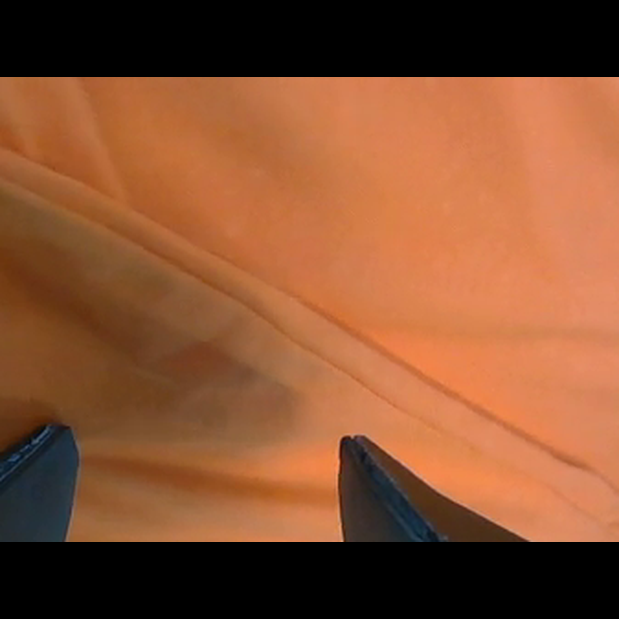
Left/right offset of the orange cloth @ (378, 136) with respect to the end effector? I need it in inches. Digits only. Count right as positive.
1.4
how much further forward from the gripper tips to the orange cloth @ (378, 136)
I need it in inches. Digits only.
2.0
